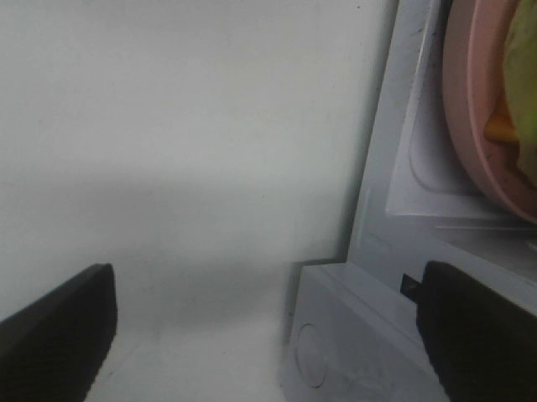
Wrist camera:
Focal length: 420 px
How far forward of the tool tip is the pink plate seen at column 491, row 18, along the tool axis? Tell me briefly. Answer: Roughly 15.7 cm ahead of the tips.
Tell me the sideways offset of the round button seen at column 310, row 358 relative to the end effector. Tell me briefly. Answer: Probably 3.0 cm right.
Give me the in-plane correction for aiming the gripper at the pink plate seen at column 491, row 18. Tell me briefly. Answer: The move is 13.1 cm right and 7.5 cm up.
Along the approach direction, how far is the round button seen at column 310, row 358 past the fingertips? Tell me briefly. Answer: Roughly 11.1 cm ahead of the tips.
